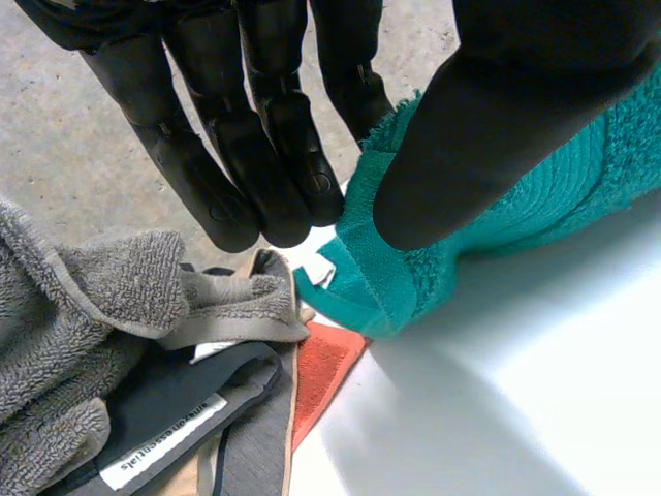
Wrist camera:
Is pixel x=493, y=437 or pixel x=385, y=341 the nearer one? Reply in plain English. Pixel x=493, y=437 is closest.
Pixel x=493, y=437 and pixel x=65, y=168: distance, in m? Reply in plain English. My estimate is 0.554 m.
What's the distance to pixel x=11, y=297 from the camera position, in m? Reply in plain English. It's about 0.190 m away.
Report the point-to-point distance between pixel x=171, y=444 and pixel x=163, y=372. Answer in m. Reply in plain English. Roughly 0.044 m in a straight line.
